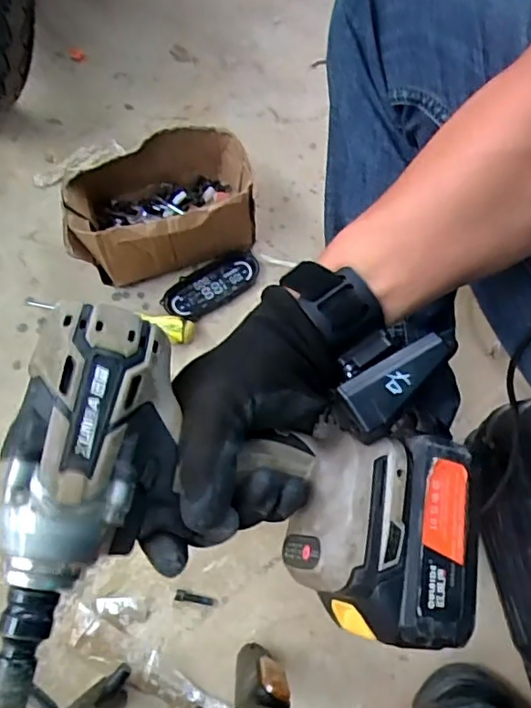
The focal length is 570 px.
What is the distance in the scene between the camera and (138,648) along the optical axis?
54.4cm

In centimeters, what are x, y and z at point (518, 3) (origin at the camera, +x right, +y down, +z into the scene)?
(14.8, -20.5, 33.0)

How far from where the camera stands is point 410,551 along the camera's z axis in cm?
29.6

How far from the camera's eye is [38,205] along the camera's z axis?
76.1 cm

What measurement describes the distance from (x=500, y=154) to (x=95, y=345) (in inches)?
8.56

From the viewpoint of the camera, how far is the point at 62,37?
89.9cm

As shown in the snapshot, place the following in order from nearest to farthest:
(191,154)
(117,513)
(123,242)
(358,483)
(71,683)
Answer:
(117,513) → (358,483) → (71,683) → (123,242) → (191,154)

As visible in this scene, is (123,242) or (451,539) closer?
(451,539)

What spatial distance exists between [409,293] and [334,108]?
0.643ft

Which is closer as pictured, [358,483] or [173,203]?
[358,483]

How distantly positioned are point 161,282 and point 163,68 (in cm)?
37.7

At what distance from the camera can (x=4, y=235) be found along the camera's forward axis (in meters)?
0.741

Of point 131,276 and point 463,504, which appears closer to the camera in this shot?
point 463,504

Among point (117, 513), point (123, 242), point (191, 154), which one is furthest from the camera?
point (191, 154)

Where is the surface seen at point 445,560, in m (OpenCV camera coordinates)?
(0.096, 0.110, 0.302)

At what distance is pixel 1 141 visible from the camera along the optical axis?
79.9 cm

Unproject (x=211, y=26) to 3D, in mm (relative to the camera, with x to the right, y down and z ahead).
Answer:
(-83, -501, 865)

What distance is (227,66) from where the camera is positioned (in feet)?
2.801

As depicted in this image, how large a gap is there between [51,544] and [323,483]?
140 millimetres

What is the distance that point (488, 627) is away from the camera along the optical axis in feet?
1.830

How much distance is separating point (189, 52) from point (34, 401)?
78.7 centimetres

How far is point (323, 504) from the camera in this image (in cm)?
30.4

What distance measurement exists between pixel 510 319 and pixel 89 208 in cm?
51.9
